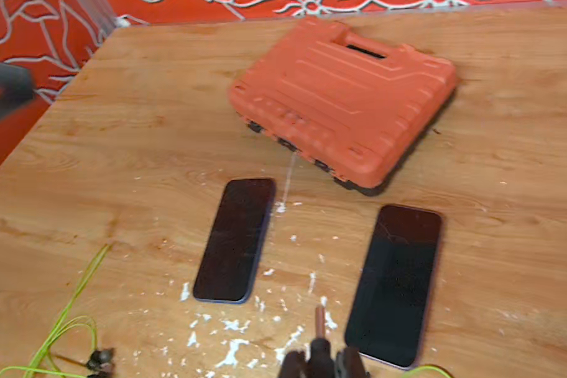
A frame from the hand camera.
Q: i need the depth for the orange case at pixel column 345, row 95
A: The depth is 20.5 in.
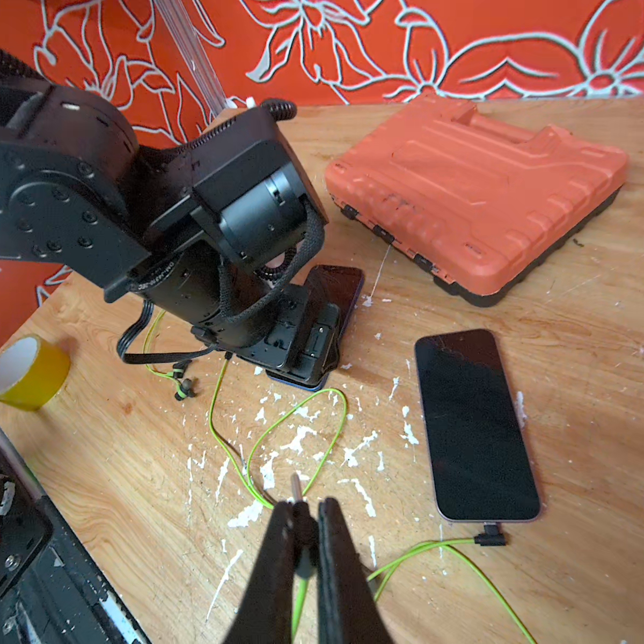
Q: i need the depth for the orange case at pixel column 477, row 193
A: The depth is 14.1 in.
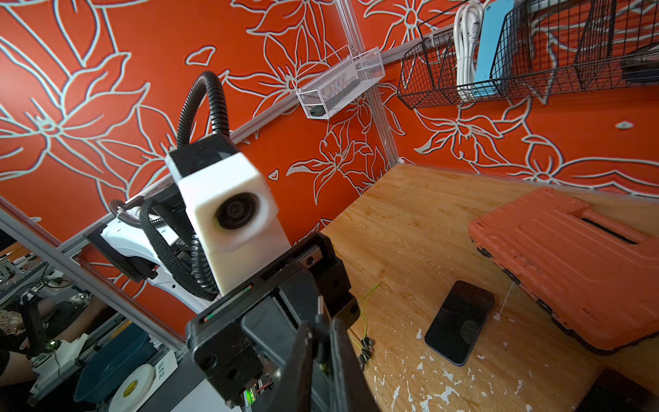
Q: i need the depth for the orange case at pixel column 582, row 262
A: The depth is 14.5 in.
